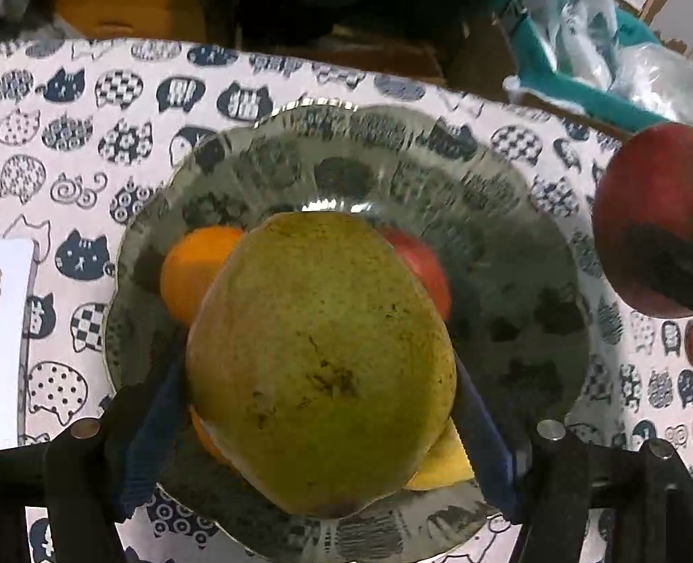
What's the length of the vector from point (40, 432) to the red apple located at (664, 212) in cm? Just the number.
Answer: 30.5
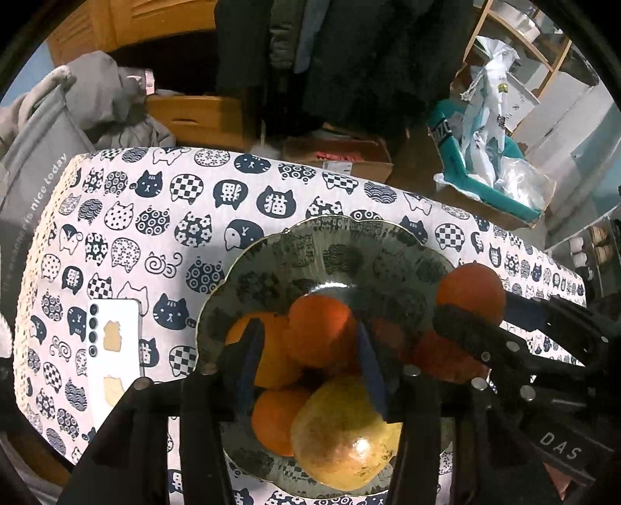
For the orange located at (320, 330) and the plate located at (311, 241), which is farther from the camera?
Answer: plate
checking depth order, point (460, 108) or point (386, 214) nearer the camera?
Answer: point (386, 214)
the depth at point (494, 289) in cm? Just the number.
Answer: 10.1
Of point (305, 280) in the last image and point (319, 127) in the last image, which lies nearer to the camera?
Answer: point (305, 280) in the last image
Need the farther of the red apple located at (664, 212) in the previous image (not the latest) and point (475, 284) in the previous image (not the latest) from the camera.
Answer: point (475, 284) in the previous image (not the latest)
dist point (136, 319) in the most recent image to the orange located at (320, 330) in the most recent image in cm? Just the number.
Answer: 18.8
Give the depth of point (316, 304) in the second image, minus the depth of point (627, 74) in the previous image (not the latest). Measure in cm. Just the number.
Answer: -30.4
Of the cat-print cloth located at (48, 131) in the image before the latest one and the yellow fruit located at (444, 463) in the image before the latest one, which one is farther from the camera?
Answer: cat-print cloth
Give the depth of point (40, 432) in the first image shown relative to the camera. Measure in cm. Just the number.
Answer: 18.1
